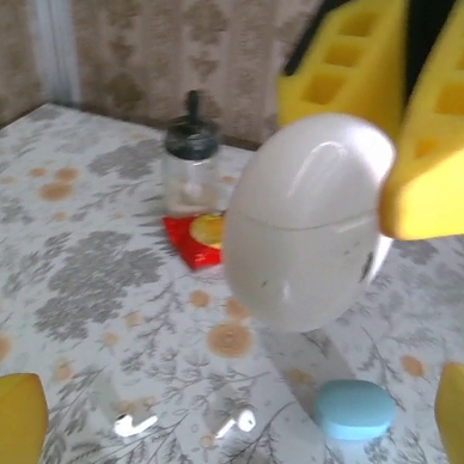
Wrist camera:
What's the camera's distance to the white earbud at [244, 419]? (in inches)
Answer: Depth: 13.7 in.
How wide must the gripper open to fit around the smooth pale blue case at [353, 408]? (in inches)
Answer: 2.3 in or so.
please estimate depth for the smooth pale blue case at [353, 408]
(in inches)
Answer: Maybe 13.5 in.
